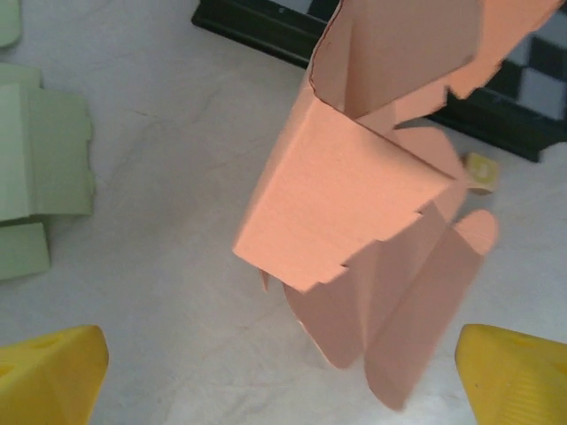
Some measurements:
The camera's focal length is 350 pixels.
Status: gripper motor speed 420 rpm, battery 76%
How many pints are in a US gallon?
8 pints
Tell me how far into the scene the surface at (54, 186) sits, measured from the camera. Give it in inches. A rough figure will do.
about 10 inches
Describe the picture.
An open salmon-pink cardboard box is above a pale marbled surface, with pale green folded card at the left.
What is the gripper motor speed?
420 rpm
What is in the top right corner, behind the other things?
It is a dark-edged board with a checkered pattern.
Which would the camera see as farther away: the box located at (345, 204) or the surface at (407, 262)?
the surface at (407, 262)
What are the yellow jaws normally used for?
They are normally used for gripping and holding objects.
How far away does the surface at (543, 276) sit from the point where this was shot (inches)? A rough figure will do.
about 12 inches
